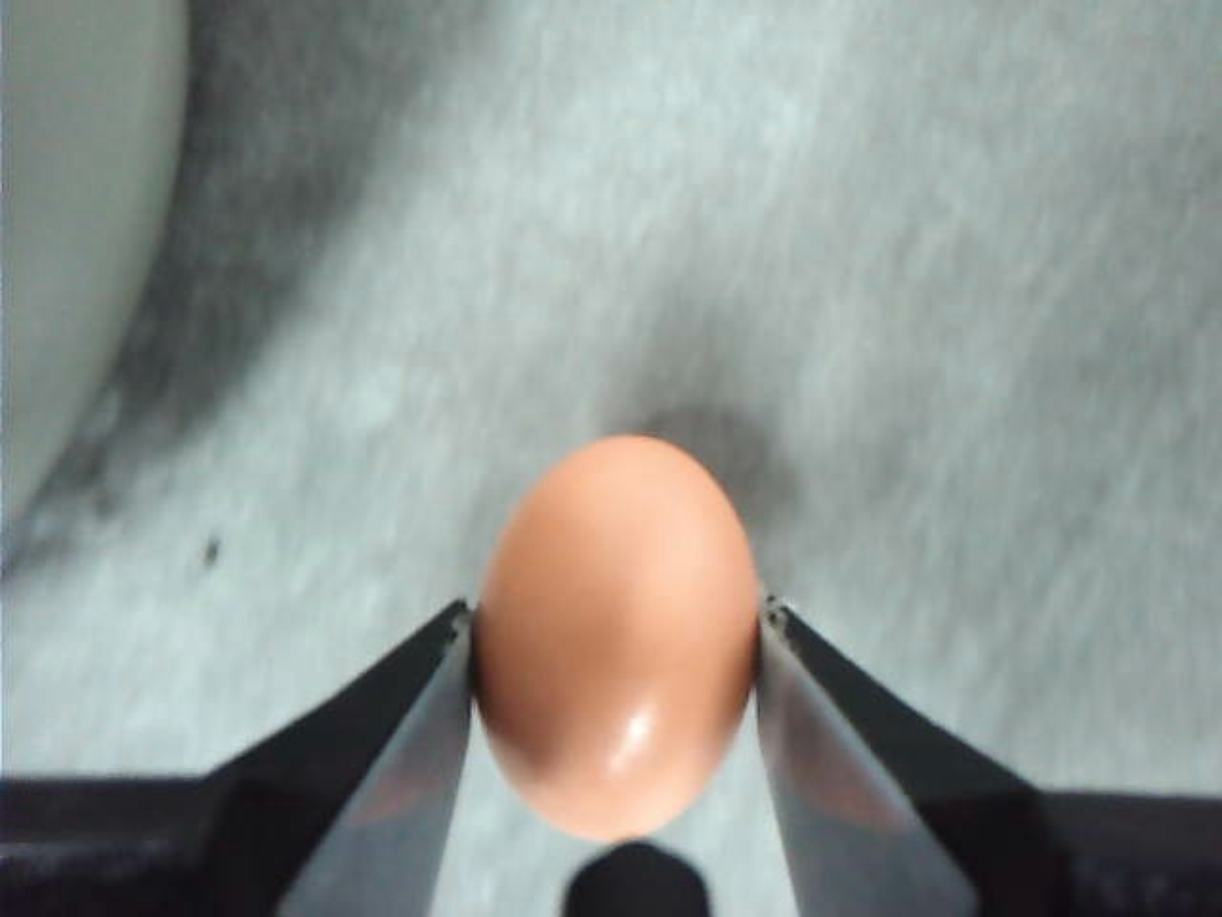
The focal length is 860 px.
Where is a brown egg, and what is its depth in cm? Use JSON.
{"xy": [617, 625], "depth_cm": 11.1}
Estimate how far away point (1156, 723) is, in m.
0.146
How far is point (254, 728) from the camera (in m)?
0.158
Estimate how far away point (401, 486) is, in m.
0.157
